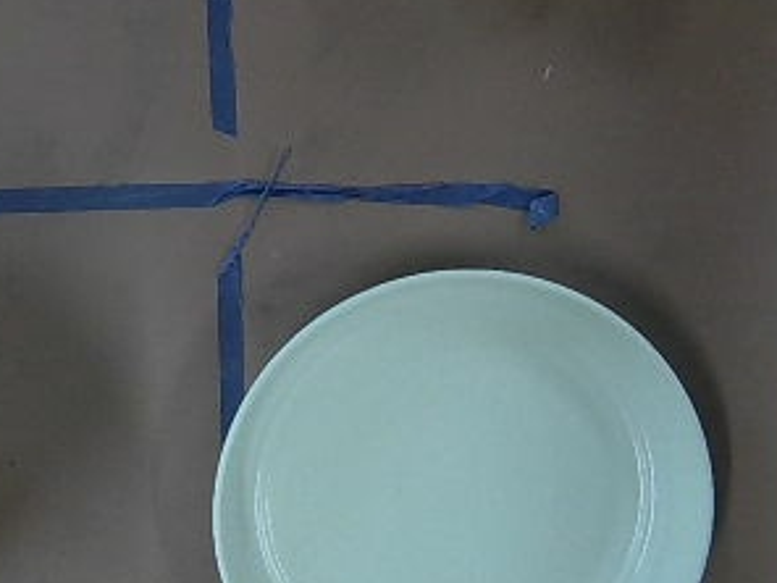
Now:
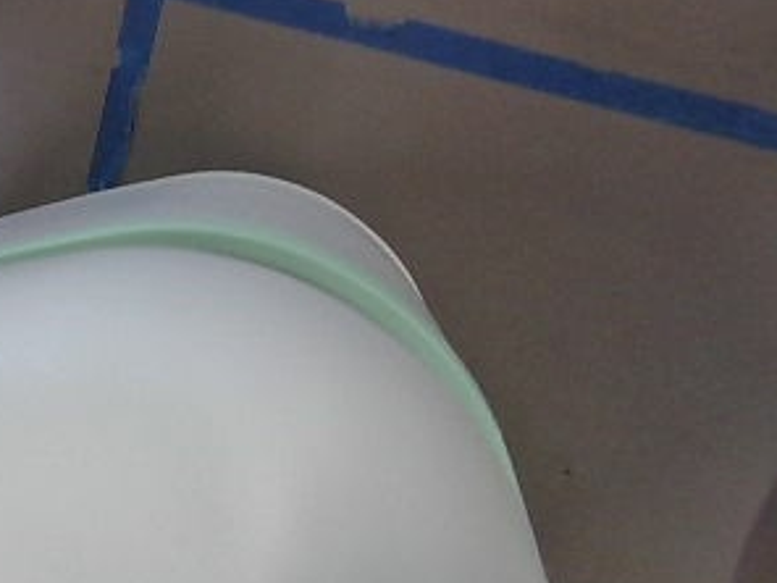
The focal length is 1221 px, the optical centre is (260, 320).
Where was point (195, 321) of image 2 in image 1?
out of view
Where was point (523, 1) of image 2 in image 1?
out of view
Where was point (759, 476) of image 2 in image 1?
[142, 430]
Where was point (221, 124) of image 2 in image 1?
out of view
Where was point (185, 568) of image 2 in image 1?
out of view
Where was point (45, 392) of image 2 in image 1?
out of view
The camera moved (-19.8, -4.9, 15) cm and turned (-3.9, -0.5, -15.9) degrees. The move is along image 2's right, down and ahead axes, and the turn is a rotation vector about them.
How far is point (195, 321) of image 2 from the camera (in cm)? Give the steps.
Same point in image 1: out of view, so can't triangulate
Depth by eye ≈ 17.8 cm
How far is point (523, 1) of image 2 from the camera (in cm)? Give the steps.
Same point in image 1: out of view, so can't triangulate
Depth by eye ≈ 33.4 cm
